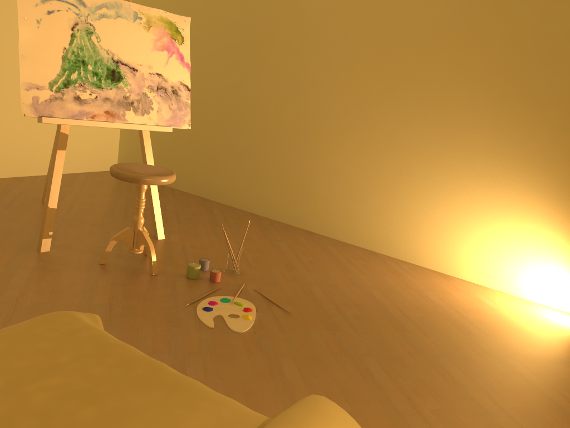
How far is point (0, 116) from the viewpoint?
3.97 meters

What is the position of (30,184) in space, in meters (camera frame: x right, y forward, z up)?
(-2.09, 4.06, 0.24)

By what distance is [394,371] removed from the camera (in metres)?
2.14

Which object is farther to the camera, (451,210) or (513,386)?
(451,210)

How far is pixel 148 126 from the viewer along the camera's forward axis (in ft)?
10.0

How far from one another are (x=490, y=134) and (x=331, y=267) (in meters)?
1.40

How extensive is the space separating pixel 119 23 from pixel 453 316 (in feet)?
8.51

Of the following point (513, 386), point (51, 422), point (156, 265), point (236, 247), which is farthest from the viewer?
point (236, 247)

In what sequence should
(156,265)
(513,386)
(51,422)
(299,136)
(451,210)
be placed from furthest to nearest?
(299,136) > (451,210) > (156,265) > (513,386) > (51,422)

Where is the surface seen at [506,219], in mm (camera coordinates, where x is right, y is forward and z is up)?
(1508, 3357, -36)

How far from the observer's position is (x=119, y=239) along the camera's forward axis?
2.73 meters

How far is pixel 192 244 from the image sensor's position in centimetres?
330

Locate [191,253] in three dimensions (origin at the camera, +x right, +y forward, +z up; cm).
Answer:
(-59, 313, -25)

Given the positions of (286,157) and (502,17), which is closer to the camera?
(502,17)

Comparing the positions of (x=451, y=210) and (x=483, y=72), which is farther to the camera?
(x=451, y=210)

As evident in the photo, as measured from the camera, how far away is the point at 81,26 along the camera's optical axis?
274 centimetres

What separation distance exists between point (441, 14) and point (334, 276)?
1.94 m

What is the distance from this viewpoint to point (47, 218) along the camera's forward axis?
276cm

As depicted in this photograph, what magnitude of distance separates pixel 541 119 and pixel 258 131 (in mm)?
2165

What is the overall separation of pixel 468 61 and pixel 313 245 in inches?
66.3

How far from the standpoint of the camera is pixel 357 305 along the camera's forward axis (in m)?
2.78

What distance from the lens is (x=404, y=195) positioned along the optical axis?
12.1ft

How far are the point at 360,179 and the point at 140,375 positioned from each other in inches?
116
